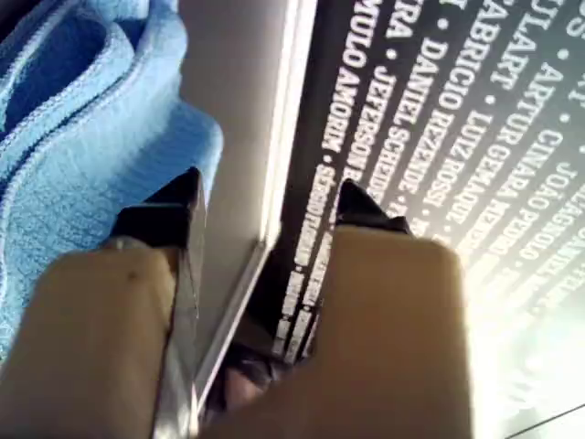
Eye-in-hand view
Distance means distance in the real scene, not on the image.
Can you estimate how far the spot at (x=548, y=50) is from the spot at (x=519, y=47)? approximately 3.0 cm
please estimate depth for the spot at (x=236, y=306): approximately 79.3 cm
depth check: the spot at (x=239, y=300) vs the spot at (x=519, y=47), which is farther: the spot at (x=239, y=300)
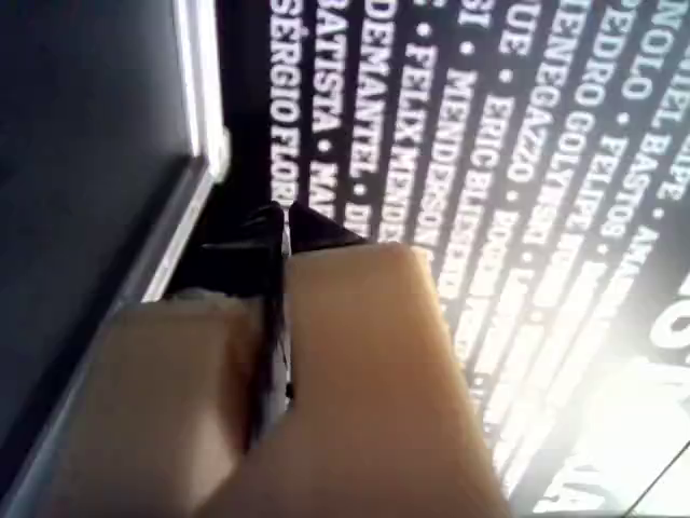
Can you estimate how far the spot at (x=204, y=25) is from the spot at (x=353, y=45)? approximately 14.6 cm
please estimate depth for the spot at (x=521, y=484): approximately 102.4 cm
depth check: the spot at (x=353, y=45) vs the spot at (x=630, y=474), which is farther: the spot at (x=630, y=474)
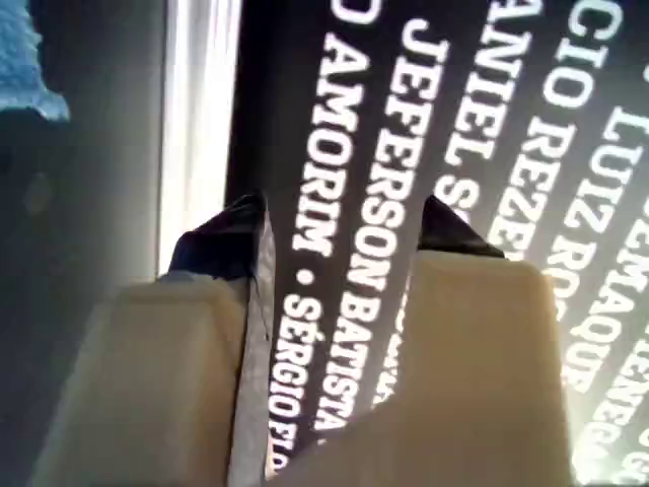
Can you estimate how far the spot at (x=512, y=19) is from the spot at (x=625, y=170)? approximately 11.7 cm
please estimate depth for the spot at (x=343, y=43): approximately 31.8 cm
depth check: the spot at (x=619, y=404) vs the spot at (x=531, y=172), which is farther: the spot at (x=619, y=404)
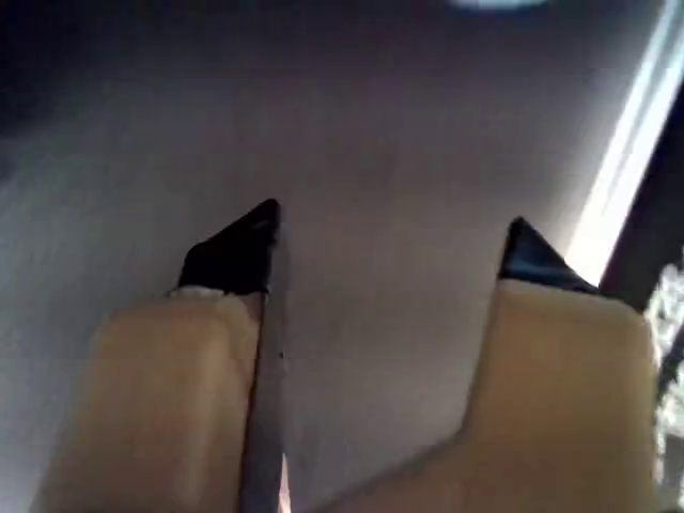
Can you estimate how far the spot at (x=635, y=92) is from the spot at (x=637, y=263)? approximately 15.9 cm
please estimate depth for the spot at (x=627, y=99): approximately 37.9 cm
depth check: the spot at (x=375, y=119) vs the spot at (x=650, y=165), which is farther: the spot at (x=650, y=165)
